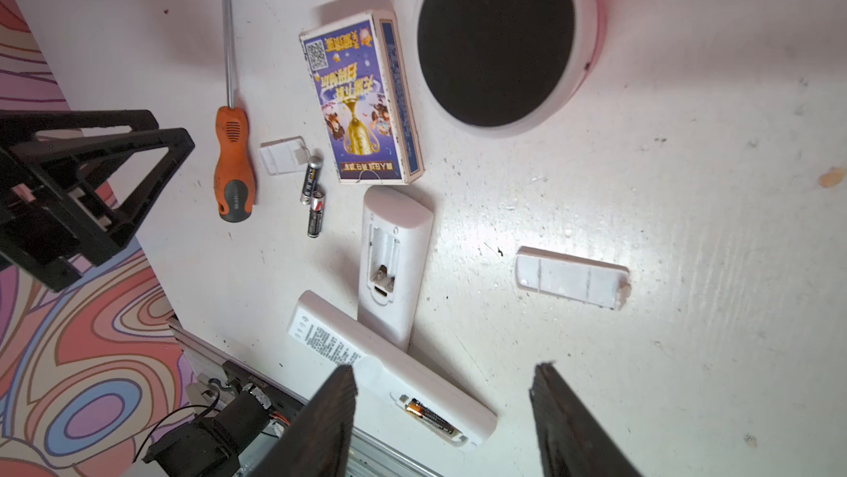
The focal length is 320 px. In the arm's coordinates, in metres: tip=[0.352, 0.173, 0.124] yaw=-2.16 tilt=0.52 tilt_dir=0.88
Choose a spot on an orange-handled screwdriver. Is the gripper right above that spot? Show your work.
Orange-handled screwdriver: at (235, 185)
Spot straight below the gripper: (536, 220)
Gap right in the picture ≈ -0.257 m
Gap up in the picture ≈ -0.022 m (measured parallel to the ground, though from here the point appears above the landing spot)
Picture right, in the arm's axes = (cos(yaw), sin(yaw)) = (cos(-2.16), sin(-2.16)) = (-0.556, -0.831)
Picture up, in the arm's axes = (-sin(yaw), cos(yaw)) = (0.831, -0.556)
Move = gap right × picture right + gap up × picture up = -0.257 × (-0.556, -0.831) + (-0.022) × (0.831, -0.556) = (0.125, 0.226) m
Target = tip + move = (0.352, 0.173) + (0.125, 0.226) = (0.477, 0.399) m
Length of the move = √(0.125² + 0.226²) = 0.258 m
Lined up (within 0.02 m)? 0.258 ≥ 0.02, so no
